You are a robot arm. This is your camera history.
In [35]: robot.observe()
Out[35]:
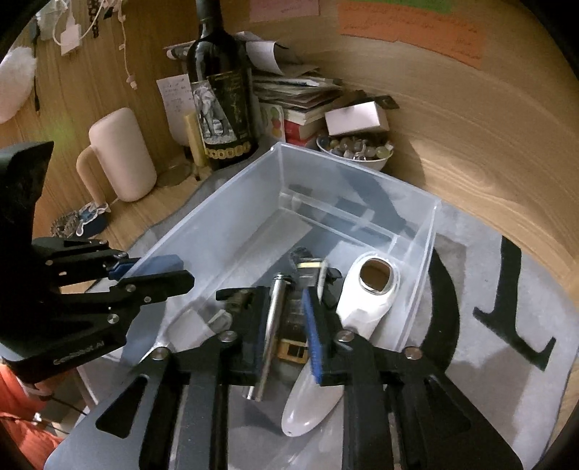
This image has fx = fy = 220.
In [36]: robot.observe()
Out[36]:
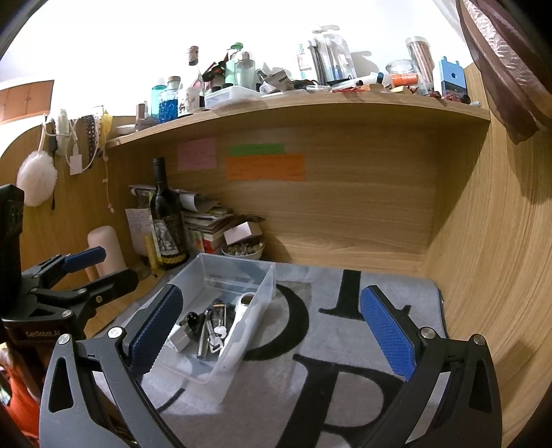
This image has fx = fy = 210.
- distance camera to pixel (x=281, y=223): 55 centimeters.
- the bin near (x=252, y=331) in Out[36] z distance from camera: 31 centimeters.
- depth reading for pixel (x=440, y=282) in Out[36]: 32 centimeters.
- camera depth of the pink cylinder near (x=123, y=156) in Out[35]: 26 centimeters.
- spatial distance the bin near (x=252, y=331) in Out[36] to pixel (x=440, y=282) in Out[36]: 37 centimeters.
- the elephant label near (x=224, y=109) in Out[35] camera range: 22 centimeters.
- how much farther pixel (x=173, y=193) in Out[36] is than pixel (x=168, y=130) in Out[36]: 12 centimeters.
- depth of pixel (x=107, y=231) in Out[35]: 28 centimeters.
